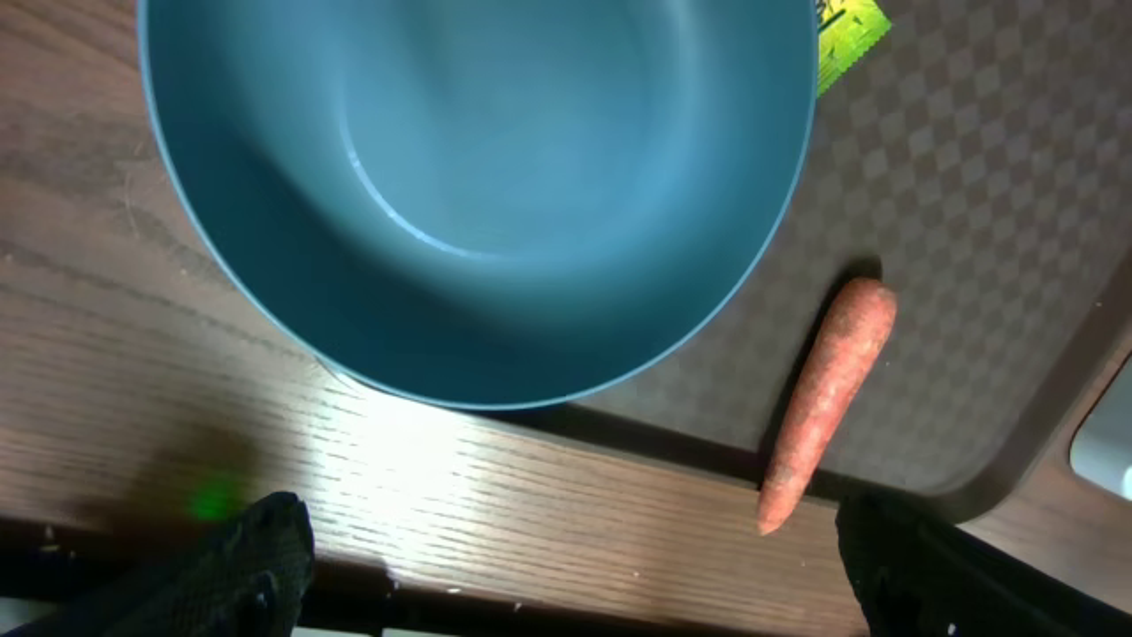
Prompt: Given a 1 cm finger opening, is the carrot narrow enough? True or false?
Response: false

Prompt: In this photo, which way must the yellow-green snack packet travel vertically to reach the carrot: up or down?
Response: down

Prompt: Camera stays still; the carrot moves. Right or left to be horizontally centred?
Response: left

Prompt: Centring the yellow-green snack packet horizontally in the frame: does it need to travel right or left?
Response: left

